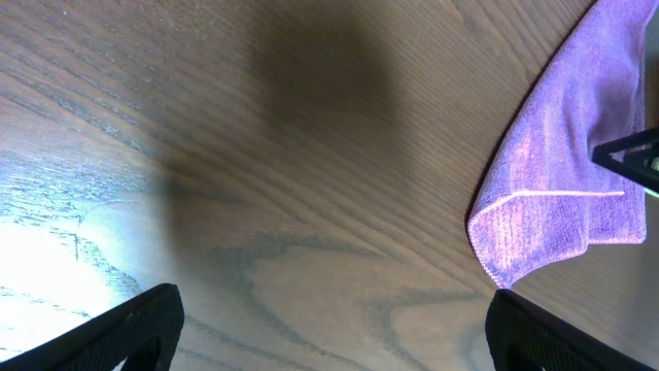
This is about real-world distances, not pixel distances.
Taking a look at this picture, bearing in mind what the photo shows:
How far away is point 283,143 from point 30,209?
120mm

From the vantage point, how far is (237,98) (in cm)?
17.9

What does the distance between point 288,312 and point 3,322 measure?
0.131 m

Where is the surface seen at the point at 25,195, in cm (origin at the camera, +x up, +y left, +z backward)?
(-0.4, 13.3, -14.3)

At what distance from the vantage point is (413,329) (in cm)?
24.9

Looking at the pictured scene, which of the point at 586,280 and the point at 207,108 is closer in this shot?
the point at 207,108

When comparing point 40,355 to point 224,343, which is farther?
point 224,343

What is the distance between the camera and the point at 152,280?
168 mm

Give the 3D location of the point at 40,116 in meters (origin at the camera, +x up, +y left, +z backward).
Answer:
(0.030, 0.126, -0.143)

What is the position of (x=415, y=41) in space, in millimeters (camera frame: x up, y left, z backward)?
(98, -57, -228)

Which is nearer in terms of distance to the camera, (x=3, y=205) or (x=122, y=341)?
(x=122, y=341)

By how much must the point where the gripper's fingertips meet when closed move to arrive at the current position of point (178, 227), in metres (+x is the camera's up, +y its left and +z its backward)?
(0.012, 0.078, -0.076)

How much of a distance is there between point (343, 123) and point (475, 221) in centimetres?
13.8

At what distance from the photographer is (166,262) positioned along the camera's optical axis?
0.170 metres

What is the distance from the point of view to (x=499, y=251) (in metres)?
0.282

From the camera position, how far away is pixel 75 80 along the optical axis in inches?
5.80

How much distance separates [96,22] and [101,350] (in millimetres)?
148

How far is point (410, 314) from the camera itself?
0.247m

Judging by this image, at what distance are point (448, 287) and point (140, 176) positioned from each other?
226 millimetres

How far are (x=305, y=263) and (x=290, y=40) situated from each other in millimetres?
131

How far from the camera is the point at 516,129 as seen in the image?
0.906 feet

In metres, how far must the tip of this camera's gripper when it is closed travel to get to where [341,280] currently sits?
0.126

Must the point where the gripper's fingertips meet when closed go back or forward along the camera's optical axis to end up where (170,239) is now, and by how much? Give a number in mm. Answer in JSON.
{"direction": "forward", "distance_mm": 75}

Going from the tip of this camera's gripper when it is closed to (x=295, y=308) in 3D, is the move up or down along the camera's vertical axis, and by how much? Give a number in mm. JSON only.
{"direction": "down", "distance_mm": 42}

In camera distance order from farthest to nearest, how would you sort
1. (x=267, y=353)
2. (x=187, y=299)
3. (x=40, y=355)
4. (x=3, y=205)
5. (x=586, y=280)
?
(x=586, y=280), (x=267, y=353), (x=187, y=299), (x=3, y=205), (x=40, y=355)

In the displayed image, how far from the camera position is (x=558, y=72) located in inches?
11.49

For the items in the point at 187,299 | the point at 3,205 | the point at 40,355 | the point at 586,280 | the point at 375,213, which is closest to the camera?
the point at 40,355
